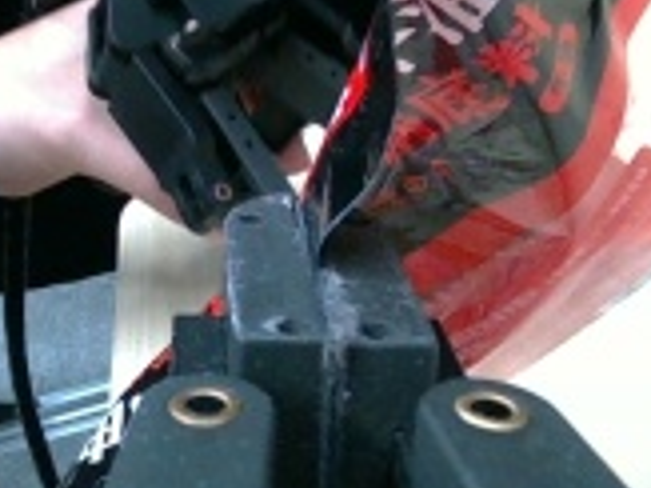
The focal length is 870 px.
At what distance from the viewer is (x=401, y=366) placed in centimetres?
8.1

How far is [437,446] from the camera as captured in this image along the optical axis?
71mm

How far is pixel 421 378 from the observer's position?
0.267 ft

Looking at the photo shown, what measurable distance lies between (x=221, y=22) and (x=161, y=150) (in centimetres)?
4.3

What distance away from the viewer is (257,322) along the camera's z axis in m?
0.083

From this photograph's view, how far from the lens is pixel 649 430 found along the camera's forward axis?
0.839ft

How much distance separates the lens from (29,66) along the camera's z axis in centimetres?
28.9

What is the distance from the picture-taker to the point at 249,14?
0.267m

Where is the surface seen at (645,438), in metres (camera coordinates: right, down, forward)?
(0.086, 0.053, 0.254)

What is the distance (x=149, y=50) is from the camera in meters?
0.253

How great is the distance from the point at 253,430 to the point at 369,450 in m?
0.017

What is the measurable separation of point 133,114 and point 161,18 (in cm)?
3.1

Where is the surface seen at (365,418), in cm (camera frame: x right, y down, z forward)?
(0.3, 1.6, 8.2)

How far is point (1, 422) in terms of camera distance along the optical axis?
50.65 inches

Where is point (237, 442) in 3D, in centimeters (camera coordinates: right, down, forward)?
(-0.7, 1.5, 6.8)

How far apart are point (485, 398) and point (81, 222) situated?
1131mm
